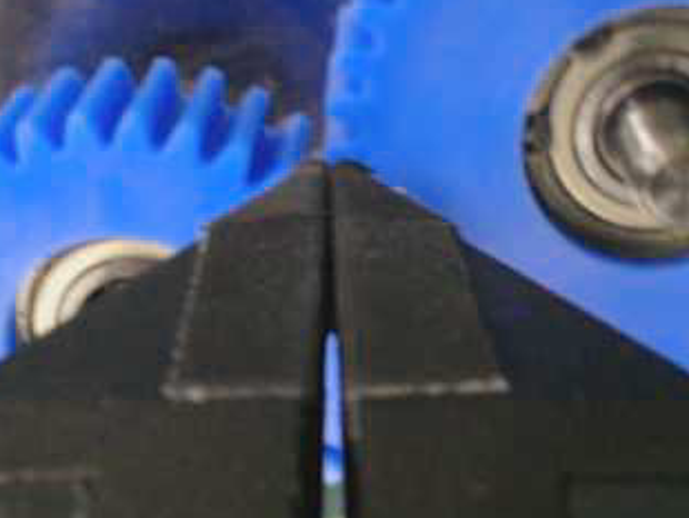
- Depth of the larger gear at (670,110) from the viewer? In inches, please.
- Looks like 6.8 in.
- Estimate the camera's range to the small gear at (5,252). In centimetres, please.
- That's 18.3 cm.
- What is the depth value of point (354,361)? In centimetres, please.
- I'd say 10.6 cm.
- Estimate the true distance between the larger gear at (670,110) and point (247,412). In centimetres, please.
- Somewhere around 9.5 cm.
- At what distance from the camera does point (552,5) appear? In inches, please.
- 6.7 in or so.
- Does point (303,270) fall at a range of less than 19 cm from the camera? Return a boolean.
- True
